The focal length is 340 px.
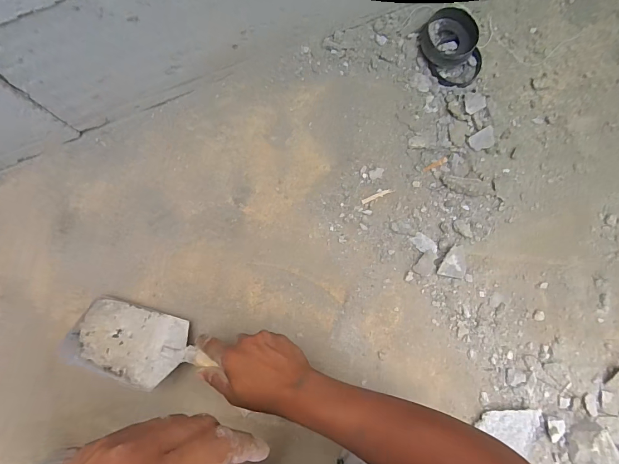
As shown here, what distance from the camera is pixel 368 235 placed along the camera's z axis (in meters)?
0.526

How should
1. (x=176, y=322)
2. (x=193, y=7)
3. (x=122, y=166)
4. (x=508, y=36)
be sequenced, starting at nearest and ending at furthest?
1. (x=193, y=7)
2. (x=176, y=322)
3. (x=122, y=166)
4. (x=508, y=36)

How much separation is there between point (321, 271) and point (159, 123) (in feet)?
1.101

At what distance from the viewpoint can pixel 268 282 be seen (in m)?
0.514

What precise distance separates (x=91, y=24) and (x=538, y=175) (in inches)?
25.44

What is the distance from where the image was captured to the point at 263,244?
0.521 m

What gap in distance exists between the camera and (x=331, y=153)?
0.545 meters

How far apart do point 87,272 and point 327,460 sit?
441 mm

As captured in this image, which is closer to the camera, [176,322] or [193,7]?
[193,7]

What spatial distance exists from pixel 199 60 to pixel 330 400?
1.516ft

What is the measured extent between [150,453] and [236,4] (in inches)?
18.39

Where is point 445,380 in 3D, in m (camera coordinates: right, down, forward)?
(0.208, 0.228, 0.506)

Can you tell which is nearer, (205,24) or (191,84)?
(205,24)

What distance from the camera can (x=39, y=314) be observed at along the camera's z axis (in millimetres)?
498

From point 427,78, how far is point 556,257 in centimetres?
36.2

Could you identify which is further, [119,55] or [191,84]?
[191,84]

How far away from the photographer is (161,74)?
48.4 cm

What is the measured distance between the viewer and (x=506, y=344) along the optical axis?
20.29 inches

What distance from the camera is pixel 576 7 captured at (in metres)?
0.610

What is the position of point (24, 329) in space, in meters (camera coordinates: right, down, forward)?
(-0.403, 0.139, 0.497)

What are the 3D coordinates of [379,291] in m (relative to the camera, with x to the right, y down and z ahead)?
(0.109, 0.092, 0.518)

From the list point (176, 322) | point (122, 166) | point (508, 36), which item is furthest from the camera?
point (508, 36)

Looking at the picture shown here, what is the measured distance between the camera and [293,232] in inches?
20.67
